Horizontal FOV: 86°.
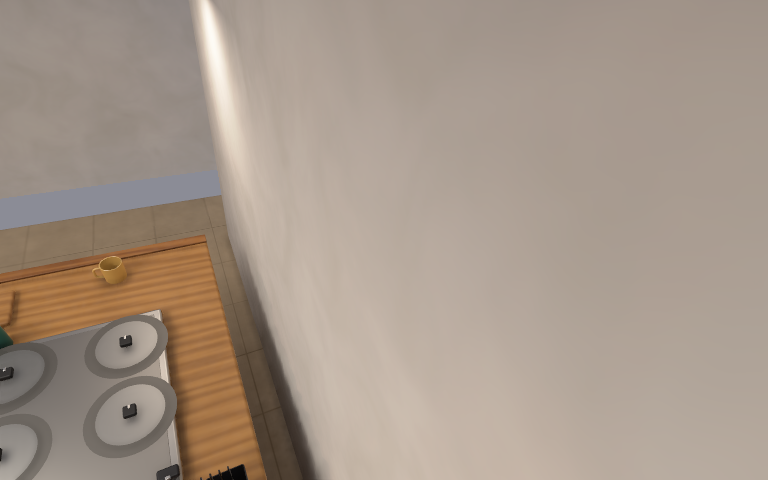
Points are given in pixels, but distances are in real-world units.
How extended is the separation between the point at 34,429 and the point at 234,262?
6.519ft

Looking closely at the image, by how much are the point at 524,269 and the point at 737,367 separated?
15.0 cm

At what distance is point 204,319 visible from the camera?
75.99 inches

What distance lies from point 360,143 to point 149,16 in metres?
3.51

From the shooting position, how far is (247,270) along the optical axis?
2.64m

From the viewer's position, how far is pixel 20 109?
10.490 ft

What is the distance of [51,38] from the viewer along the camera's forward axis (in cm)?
299.7

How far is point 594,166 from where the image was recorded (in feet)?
0.86

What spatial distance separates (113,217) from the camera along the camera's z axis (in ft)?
11.72

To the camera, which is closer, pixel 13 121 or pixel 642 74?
pixel 642 74

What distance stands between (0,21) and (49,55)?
1.000 feet

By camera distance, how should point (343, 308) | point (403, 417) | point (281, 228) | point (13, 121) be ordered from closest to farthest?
point (403, 417) < point (343, 308) < point (281, 228) < point (13, 121)

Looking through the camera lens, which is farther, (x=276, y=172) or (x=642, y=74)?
(x=276, y=172)

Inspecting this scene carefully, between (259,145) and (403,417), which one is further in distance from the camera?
(259,145)

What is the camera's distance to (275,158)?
1.14m

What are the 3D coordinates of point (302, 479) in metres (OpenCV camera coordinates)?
(-0.457, 1.344, 2.300)

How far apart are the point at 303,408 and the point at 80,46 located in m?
3.24

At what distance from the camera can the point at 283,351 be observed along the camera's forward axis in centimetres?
187.5

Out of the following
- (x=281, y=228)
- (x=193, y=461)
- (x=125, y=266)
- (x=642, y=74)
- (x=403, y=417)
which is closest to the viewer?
(x=642, y=74)

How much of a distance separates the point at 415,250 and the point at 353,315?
333mm

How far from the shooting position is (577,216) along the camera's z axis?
283 mm

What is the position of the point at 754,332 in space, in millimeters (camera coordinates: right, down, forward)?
(184, 46, 204)

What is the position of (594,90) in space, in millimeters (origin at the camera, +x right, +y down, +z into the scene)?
(130, -92, 252)
